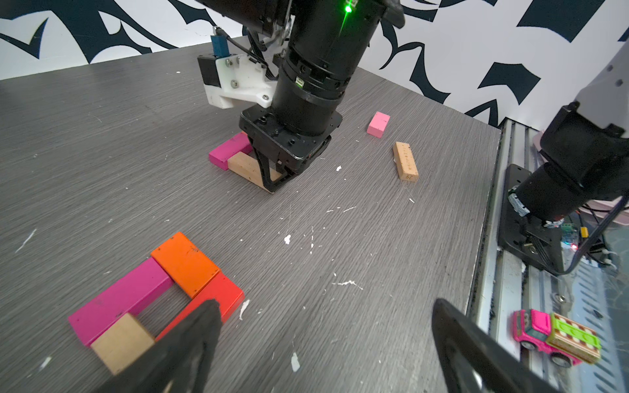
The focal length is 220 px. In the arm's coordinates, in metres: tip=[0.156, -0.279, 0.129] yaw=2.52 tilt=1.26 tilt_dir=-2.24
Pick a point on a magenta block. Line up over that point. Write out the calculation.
Magenta block: pixel (147, 281)
Going straight down, the gripper lands at: (298, 365)
Gap right in the picture ≈ -0.133 m
Gap up in the picture ≈ 0.048 m
Picture right, in the arm's axes = (cos(yaw), sin(yaw)) = (cos(2.52), sin(2.52)) = (-0.813, 0.582)
Picture up, in the arm's axes = (-sin(yaw), cos(yaw)) = (-0.582, -0.813)
Move = gap right × picture right + gap up × picture up = -0.133 × (-0.813, 0.582) + 0.048 × (-0.582, -0.813) = (0.080, -0.116) m
Target = tip + move = (0.156, -0.279) + (0.080, -0.116) = (0.236, -0.395) m
Length of the move = √(0.080² + (-0.116)²) = 0.141 m
Already lined up (within 0.02 m)? 0.141 ≥ 0.02, so no
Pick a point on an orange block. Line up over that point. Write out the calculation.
Orange block: pixel (180, 258)
Going straight down, the gripper lands at: (298, 365)
Gap right in the picture ≈ -0.116 m
Gap up in the picture ≈ 0.069 m
Picture right, in the arm's axes = (cos(yaw), sin(yaw)) = (cos(2.52), sin(2.52)) = (-0.813, 0.582)
Picture up, in the arm's axes = (-sin(yaw), cos(yaw)) = (-0.582, -0.813)
Move = gap right × picture right + gap up × picture up = -0.116 × (-0.813, 0.582) + 0.069 × (-0.582, -0.813) = (0.054, -0.124) m
Target = tip + move = (0.156, -0.279) + (0.054, -0.124) = (0.210, -0.403) m
Length of the move = √(0.054² + (-0.124)²) = 0.135 m
Already lined up (within 0.02 m)? 0.135 ≥ 0.02, so no
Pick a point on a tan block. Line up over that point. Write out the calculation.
Tan block: pixel (125, 340)
Going straight down, the gripper lands at: (298, 365)
Gap right in the picture ≈ -0.128 m
Gap up in the picture ≈ 0.008 m
Picture right, in the arm's axes = (cos(yaw), sin(yaw)) = (cos(2.52), sin(2.52)) = (-0.813, 0.582)
Picture up, in the arm's axes = (-sin(yaw), cos(yaw)) = (-0.582, -0.813)
Move = gap right × picture right + gap up × picture up = -0.128 × (-0.813, 0.582) + 0.008 × (-0.582, -0.813) = (0.099, -0.081) m
Target = tip + move = (0.156, -0.279) + (0.099, -0.081) = (0.255, -0.360) m
Length of the move = √(0.099² + (-0.081)²) = 0.128 m
Already lined up (within 0.02 m)? 0.128 ≥ 0.02, so no
